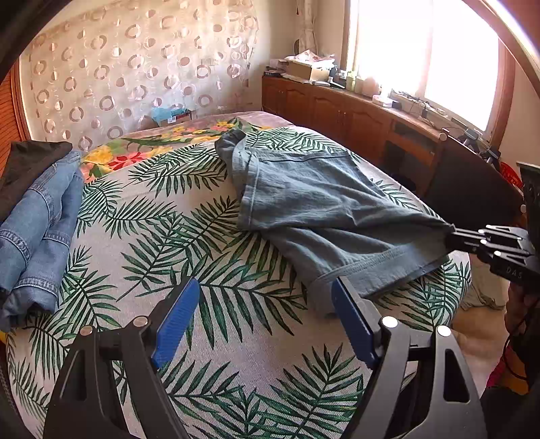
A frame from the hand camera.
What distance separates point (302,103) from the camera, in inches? roughly 59.3 in
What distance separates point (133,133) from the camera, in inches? roughly 39.7 in
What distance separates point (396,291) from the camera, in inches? roughly 6.6 in
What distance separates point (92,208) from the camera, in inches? roughly 9.2 in
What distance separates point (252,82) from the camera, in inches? roughly 68.2 in
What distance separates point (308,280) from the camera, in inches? roughly 6.4 in
